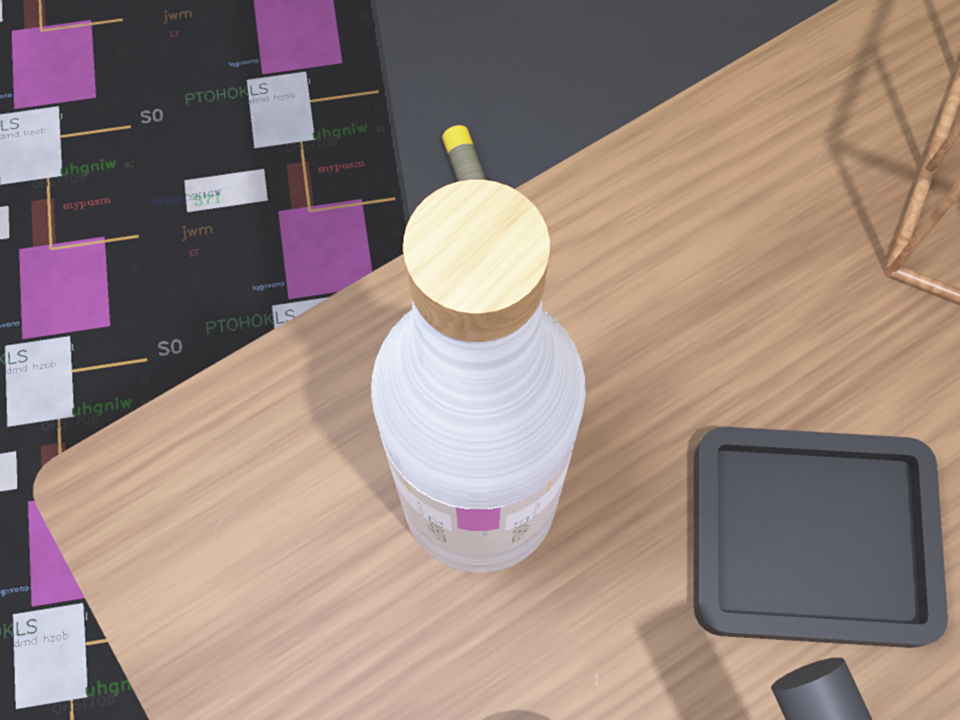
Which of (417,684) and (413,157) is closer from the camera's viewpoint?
(417,684)

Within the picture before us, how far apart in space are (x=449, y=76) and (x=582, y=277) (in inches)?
4.43

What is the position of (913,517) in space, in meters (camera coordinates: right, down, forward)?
(0.167, 0.061, 0.452)

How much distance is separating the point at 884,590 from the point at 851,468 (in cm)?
4.8

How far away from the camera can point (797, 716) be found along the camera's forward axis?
31.7cm

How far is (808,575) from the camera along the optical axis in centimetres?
44.5

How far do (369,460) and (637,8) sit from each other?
241 millimetres

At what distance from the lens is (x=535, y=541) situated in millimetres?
432

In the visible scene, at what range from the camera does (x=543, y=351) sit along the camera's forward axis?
29.2 cm

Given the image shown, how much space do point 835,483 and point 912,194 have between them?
0.13 m

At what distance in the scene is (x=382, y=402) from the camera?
31.8 centimetres

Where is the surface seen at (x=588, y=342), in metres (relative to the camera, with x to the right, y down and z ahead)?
(0.044, -0.007, 0.480)

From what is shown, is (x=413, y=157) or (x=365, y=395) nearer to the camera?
(x=365, y=395)

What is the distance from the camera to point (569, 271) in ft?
1.61

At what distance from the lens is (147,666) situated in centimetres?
43.8

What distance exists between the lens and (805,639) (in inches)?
17.09
